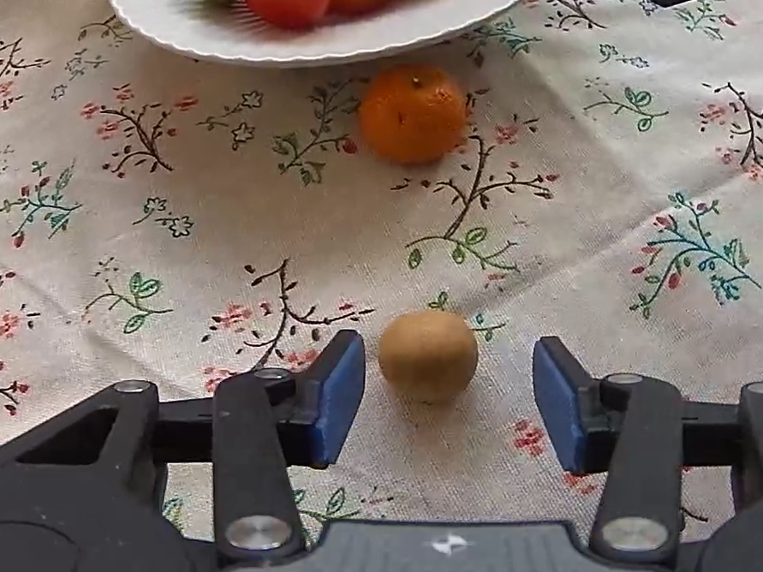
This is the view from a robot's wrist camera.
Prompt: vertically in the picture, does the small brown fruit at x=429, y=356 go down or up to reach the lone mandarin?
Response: Up

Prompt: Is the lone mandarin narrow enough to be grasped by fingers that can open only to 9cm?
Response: Yes

